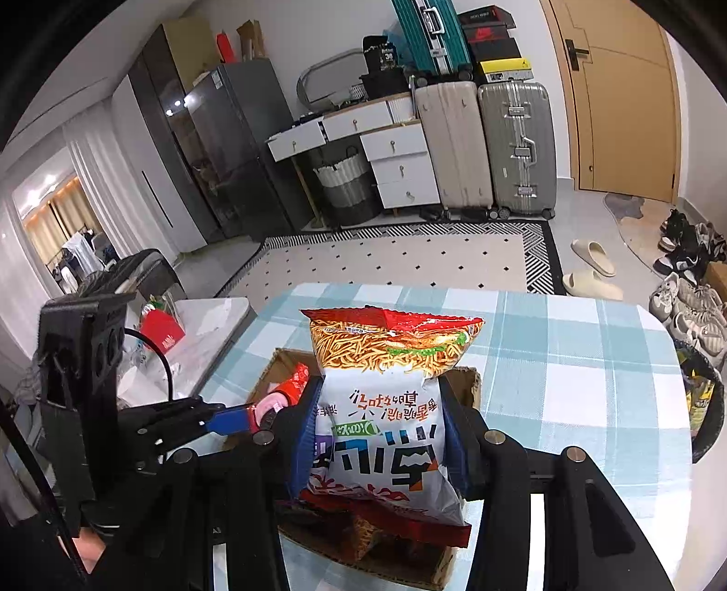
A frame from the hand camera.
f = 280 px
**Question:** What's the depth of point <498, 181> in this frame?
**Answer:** The depth is 141.8 cm.

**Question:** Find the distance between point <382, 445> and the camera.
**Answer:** Close to 8.8 cm.

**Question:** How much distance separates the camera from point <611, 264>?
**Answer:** About 97.3 cm from the camera.

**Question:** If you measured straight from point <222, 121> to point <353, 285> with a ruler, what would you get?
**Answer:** roughly 209.6 cm

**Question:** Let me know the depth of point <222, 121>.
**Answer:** It's about 170.8 cm away.

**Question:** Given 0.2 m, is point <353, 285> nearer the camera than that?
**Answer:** no

